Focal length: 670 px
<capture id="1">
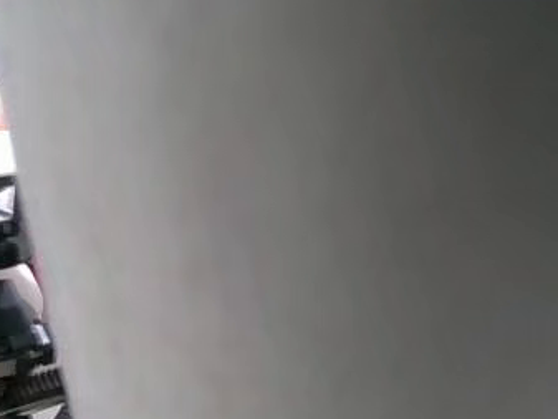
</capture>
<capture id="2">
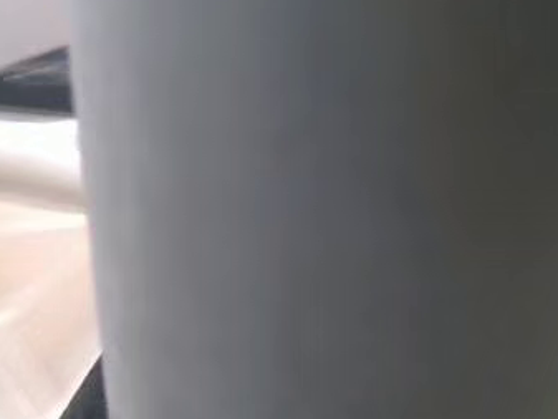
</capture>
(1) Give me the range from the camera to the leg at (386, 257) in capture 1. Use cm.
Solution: 4.5 cm
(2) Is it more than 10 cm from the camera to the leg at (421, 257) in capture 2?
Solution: no
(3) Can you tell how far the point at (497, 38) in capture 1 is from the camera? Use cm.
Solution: 3.8 cm
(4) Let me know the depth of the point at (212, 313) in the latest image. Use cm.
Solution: 5.0 cm
